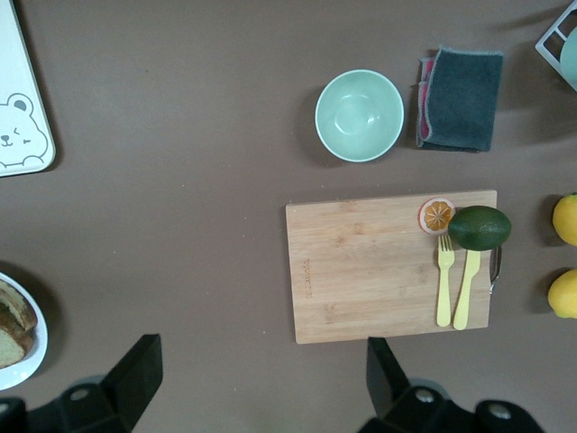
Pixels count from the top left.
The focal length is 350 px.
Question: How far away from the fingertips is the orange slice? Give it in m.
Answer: 0.447 metres.

